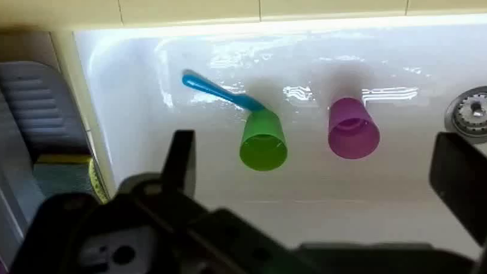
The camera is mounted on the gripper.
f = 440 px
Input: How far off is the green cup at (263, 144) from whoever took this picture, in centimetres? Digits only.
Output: 74.0
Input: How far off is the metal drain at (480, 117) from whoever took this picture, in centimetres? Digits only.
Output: 71.6
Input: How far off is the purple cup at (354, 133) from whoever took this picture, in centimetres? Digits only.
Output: 65.1
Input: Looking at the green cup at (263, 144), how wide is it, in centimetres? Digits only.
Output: 7.2
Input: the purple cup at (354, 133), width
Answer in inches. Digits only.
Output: 2.7
